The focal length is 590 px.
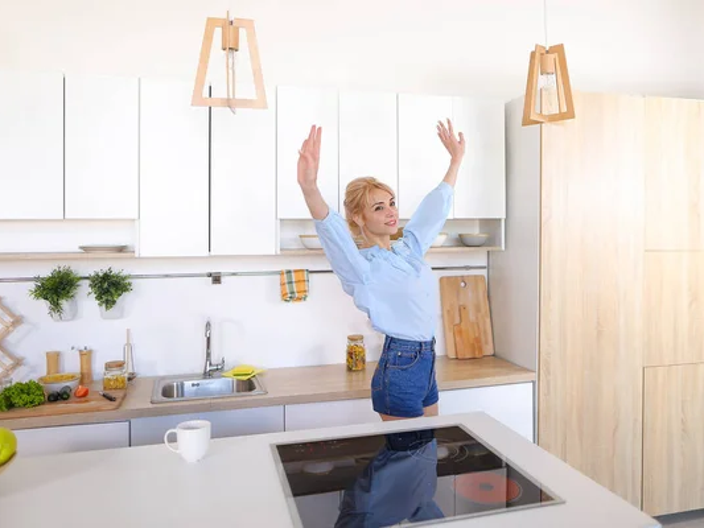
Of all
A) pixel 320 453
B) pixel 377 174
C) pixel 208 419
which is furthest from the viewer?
pixel 377 174

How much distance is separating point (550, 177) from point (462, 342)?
95cm

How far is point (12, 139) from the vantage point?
2.39m

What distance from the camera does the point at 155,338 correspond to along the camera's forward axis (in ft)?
9.25

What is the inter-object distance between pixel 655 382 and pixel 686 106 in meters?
1.35

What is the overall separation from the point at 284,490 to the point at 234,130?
5.73ft

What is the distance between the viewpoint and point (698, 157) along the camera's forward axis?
289cm

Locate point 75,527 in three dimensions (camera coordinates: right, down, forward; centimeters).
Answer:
(-52, 50, 112)

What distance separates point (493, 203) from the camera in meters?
2.95

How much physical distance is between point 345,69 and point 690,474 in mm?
2692

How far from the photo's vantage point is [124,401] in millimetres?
2386

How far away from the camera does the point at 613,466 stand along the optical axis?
9.29 feet

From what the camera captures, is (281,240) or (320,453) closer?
(320,453)

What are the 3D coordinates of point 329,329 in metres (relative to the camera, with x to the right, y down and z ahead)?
(-0.12, 0.34, 3.04)

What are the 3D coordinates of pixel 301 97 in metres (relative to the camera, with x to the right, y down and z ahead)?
(-0.23, -0.75, 2.67)

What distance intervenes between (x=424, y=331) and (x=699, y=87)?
8.86ft

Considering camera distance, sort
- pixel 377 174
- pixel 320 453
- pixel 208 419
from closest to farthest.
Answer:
pixel 320 453 → pixel 208 419 → pixel 377 174

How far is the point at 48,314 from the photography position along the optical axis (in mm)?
2695

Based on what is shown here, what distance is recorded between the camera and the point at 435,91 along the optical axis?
3.19 metres

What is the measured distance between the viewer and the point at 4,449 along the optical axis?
1.19 meters

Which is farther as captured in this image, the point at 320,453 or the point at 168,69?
the point at 168,69

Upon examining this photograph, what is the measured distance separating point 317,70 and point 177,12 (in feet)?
2.38
